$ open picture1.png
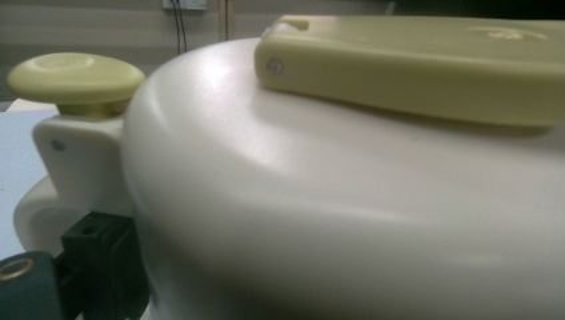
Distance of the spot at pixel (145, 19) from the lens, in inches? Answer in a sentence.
The spot at pixel (145, 19) sits about 44 in away.
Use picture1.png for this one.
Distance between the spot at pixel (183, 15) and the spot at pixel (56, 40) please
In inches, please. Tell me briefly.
Somewhere around 18 in.
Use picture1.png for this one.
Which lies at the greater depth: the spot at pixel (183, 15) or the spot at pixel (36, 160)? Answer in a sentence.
That would be the spot at pixel (183, 15).
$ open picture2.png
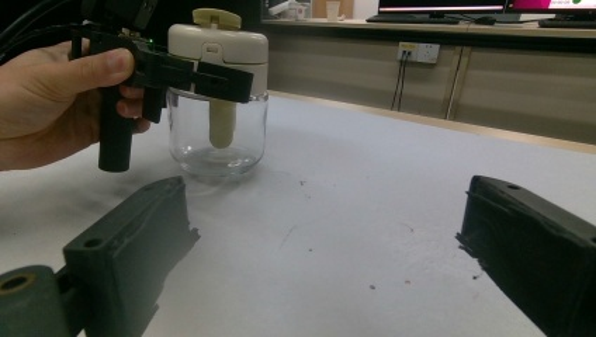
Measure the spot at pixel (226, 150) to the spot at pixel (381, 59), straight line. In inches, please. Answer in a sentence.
I'd say 53 in.
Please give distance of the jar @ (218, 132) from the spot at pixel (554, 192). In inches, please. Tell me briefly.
roughly 11 in
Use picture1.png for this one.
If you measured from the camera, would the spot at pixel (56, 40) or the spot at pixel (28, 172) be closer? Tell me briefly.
The spot at pixel (28, 172), I think.
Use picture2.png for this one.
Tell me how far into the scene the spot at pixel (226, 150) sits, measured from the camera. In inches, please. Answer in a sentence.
The spot at pixel (226, 150) sits about 10 in away.
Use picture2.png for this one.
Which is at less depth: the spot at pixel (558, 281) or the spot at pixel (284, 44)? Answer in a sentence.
I'd say the spot at pixel (558, 281).
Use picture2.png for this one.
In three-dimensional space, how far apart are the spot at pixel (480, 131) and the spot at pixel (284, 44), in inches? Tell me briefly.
Roughly 55 in.
